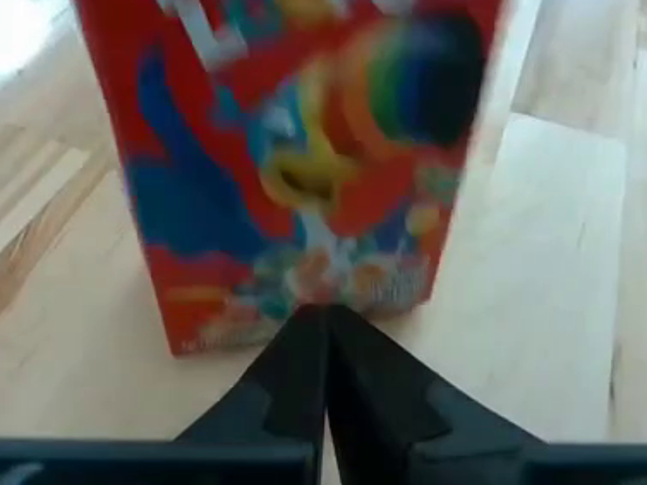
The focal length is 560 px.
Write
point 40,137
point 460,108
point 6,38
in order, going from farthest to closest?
point 6,38, point 40,137, point 460,108

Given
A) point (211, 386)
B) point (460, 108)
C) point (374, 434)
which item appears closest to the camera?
point (374, 434)

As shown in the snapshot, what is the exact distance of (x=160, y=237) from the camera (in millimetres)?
111

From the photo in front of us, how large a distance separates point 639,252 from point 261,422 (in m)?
0.167

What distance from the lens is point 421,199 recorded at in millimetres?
120

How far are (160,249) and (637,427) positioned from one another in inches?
5.07

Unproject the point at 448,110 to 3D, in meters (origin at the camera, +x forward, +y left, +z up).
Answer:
(0.104, -0.023, 0.024)

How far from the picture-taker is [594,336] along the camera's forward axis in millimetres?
166

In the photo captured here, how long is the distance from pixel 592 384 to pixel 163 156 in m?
0.129

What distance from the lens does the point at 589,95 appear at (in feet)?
0.780

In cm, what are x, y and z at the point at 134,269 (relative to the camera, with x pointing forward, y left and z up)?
(16.5, 5.8, -0.8)

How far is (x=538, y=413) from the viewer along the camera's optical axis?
0.490 ft

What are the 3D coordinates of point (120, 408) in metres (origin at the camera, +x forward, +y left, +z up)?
(0.138, 0.052, -0.042)

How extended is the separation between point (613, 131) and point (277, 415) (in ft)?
0.687

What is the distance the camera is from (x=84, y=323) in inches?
5.99

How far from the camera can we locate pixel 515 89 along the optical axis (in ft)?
0.774

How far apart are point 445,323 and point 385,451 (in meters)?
0.101

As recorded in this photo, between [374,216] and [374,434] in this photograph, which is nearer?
[374,434]

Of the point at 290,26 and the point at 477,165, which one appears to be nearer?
the point at 290,26

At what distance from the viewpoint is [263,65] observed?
0.088 meters

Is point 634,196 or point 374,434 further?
point 634,196

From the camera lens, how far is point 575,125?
0.224 m

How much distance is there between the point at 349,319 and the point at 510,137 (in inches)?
5.77
